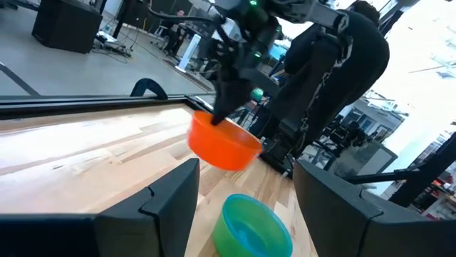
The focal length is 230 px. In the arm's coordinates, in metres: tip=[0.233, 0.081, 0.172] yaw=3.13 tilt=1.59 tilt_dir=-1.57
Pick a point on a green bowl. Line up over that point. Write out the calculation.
Green bowl: pixel (251, 234)
Spot straight below the gripper: below the image
Error right in the image ~ 0.142 m
Error up in the image ~ 0.214 m
Image right, in the arm's axes = (cos(yaw), sin(yaw)) = (cos(3.13), sin(3.13)) = (-1.000, 0.012)
Image up, in the arm's axes = (-sin(yaw), cos(yaw)) = (-0.012, -1.000)
Move = error right * image right + error up * image up = 0.142 * (-1.000, 0.012) + 0.214 * (-0.012, -1.000) = (-0.145, -0.212) m
Target = tip + move = (0.233, 0.081) + (-0.145, -0.212) = (0.088, -0.131) m
Distance to move = sqrt((-0.145)**2 + (-0.212)**2) = 0.257 m
Already lined up (within 0.02 m)? 0.257 >= 0.02, so no
